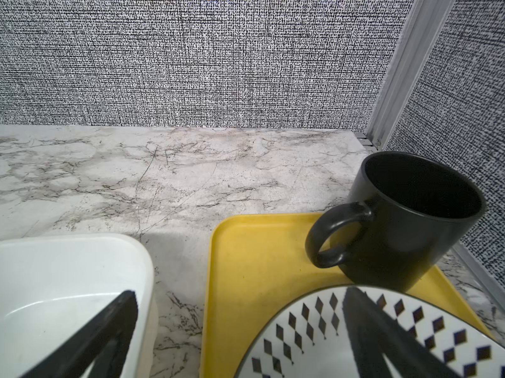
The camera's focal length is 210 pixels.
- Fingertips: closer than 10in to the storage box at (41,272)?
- yes
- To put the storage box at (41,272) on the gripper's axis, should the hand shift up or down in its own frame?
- down
